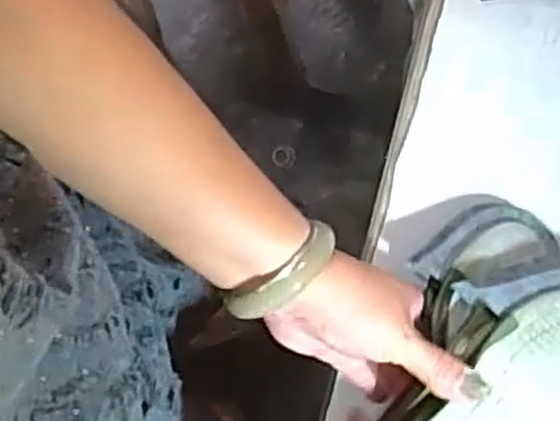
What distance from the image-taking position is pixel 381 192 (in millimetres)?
554

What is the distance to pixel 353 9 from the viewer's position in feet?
4.554

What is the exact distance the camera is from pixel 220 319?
4.035 ft

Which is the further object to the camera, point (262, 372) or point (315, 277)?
point (262, 372)

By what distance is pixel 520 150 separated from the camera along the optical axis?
0.554 m

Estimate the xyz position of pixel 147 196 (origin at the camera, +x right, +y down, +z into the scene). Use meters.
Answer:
(-0.062, -0.007, 0.381)

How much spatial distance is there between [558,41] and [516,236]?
0.487ft

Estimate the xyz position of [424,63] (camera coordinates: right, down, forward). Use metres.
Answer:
(0.104, -0.106, 0.560)

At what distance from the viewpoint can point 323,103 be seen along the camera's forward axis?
1387 millimetres

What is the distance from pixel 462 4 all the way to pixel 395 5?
83.6 centimetres

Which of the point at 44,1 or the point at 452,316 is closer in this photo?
the point at 44,1

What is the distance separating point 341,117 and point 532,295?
93.2cm

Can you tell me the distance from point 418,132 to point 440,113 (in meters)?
0.022

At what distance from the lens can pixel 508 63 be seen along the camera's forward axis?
553 millimetres

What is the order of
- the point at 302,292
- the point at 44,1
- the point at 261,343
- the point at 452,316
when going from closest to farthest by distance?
the point at 44,1, the point at 302,292, the point at 452,316, the point at 261,343

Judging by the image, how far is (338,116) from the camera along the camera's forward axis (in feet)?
4.528

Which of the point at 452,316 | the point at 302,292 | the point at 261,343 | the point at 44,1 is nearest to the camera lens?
the point at 44,1

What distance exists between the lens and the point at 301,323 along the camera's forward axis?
44.5cm

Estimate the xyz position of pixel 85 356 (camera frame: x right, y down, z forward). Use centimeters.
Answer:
(-7.6, 5.7, 32.3)

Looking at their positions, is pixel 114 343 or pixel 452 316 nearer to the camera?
pixel 114 343

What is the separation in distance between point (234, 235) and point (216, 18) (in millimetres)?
1067

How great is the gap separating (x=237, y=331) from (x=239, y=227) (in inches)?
33.81

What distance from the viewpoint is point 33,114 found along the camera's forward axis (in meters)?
0.354
